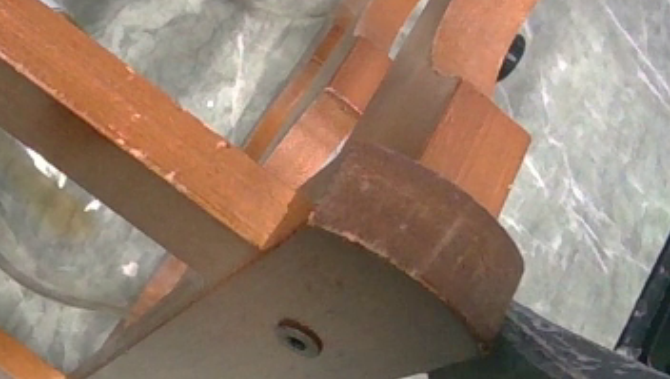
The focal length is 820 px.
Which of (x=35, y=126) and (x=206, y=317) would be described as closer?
(x=35, y=126)

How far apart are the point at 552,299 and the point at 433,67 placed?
339 mm

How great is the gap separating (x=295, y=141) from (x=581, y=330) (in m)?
0.275

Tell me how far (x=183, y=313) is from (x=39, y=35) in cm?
5.8

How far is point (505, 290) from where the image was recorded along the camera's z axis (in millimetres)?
111

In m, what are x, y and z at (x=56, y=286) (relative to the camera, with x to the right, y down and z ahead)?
(-0.116, 0.040, 0.330)

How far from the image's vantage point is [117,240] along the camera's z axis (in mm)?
335

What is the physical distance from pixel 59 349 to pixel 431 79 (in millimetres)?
243

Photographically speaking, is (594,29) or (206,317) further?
(594,29)

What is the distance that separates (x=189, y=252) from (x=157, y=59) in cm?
29.5

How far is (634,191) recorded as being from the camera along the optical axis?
0.524 meters

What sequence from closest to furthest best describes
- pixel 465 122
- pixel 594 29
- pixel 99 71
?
pixel 99 71
pixel 465 122
pixel 594 29

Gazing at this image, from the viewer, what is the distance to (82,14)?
392 mm

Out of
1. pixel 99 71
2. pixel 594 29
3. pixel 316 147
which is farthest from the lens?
pixel 594 29

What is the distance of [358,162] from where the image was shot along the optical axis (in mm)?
109

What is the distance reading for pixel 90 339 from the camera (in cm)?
34.0

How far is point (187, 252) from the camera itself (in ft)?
0.414

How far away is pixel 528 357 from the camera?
0.103 metres

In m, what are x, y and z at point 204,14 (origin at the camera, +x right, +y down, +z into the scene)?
(-0.069, -0.092, 0.424)

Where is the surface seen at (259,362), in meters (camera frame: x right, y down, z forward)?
(-0.014, 0.031, 0.147)

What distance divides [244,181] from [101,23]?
307mm

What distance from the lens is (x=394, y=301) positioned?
11.0cm

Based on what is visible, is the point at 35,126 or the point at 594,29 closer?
the point at 35,126
